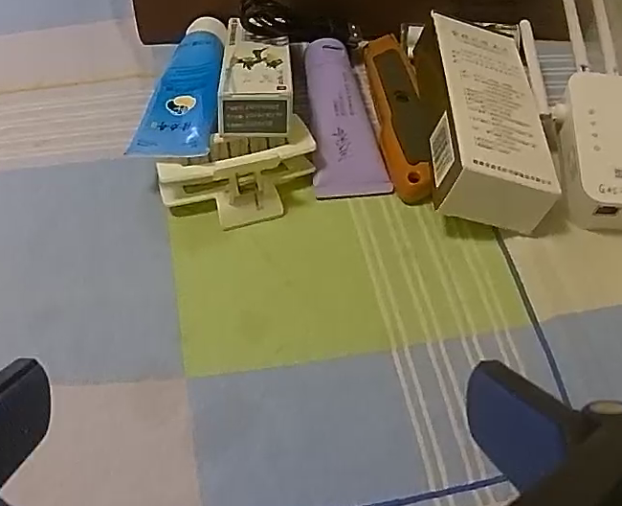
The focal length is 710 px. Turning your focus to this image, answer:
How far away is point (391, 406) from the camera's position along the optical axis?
32.3 cm

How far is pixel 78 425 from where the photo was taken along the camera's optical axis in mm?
310

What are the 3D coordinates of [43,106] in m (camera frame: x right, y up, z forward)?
(-0.174, 0.094, 0.436)

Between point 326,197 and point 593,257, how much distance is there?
154 millimetres

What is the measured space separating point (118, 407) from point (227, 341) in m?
0.061

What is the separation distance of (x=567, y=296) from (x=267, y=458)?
176 mm

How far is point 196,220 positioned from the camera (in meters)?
0.385

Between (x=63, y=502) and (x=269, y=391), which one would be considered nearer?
(x=63, y=502)

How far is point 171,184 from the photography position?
0.386 m

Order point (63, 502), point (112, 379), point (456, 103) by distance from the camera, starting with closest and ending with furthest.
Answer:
point (63, 502) → point (112, 379) → point (456, 103)

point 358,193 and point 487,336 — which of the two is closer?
point 487,336

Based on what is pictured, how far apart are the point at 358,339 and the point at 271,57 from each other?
172 millimetres

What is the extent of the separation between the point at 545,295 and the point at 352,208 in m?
0.116

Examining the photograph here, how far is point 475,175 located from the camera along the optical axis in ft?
1.135

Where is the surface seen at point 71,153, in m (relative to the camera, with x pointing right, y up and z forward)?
(-0.144, 0.059, 0.412)

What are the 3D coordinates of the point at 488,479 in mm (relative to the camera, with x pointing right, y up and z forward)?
(80, -101, 302)

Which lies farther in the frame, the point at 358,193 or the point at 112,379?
the point at 358,193

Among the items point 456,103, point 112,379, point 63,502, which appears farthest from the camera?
point 456,103

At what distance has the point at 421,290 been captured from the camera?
0.363m

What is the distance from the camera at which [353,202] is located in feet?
1.299

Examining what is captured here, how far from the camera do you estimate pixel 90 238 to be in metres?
0.374

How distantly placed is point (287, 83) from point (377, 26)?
13.7 centimetres

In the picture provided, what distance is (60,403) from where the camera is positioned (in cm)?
31.5
